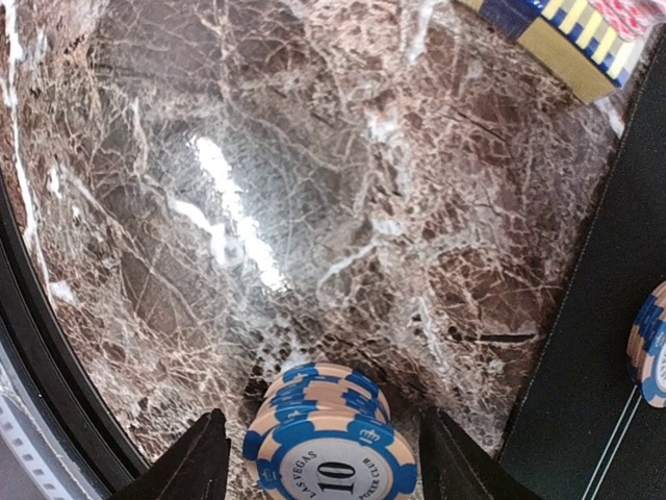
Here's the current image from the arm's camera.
**Question:** Depth reading at the spot at (308,368)? Use centimetres. Reply in plain English.
**Answer:** The distance from the camera to the spot at (308,368) comes out to 9.6 cm.

**Question:** Please compare the spot at (460,68) and the spot at (81,467) and say which is nearer to the camera. Reply in plain English.
**Answer:** Comparing the spot at (460,68) with the spot at (81,467), the nearer to the camera is the spot at (460,68).

**Question:** So how far away from us is the spot at (83,54) in this picture? Use centimetres. Reply in plain English.
**Answer:** The spot at (83,54) sits 9.4 cm from the camera.

**Question:** Along the viewing direction, how far away is the spot at (82,57)? Use centimetres. Reply in plain English.
**Answer:** The spot at (82,57) sits 9.5 cm from the camera.

